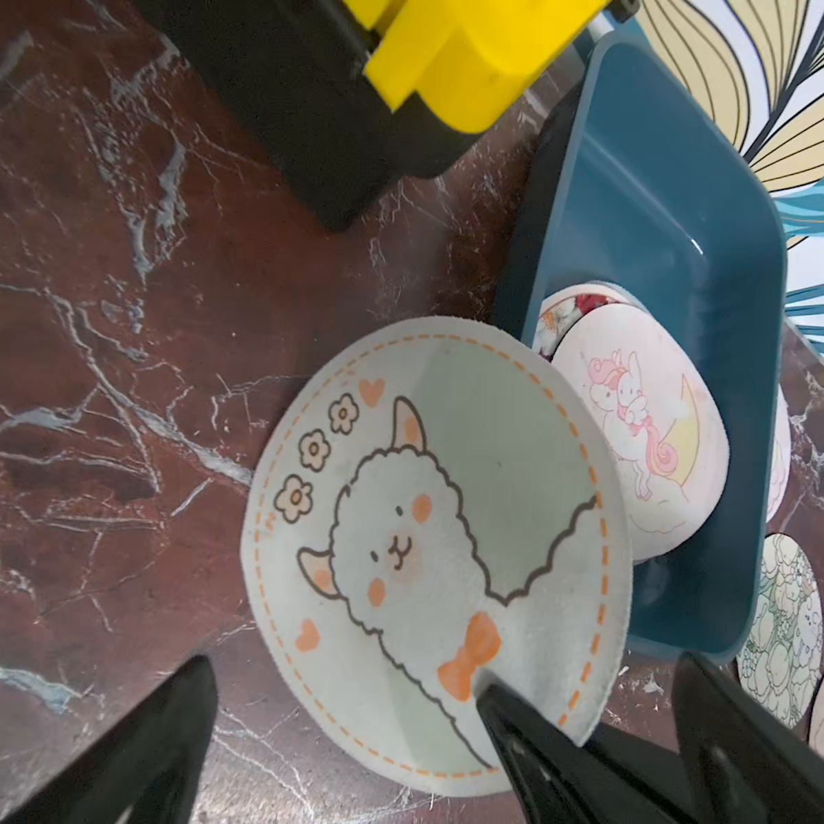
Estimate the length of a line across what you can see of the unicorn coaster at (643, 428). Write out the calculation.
Physical size ≈ 17.8 cm
Opposite edges: (602, 307), (695, 530)
Apparent size = √((695 - 602)² + (530 - 307)²) = 242 px
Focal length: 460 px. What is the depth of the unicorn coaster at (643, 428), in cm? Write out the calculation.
Depth = focal length × physical size / apparent size = 460 × 17.8 / 242 = 33.8 cm
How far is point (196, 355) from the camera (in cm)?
22.1
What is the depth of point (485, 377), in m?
0.17
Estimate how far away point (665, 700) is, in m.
0.38
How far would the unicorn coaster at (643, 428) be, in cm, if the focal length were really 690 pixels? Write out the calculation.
Depth = focal length × physical size / apparent size = 690 × 17.8 / 242 = 50.8 cm
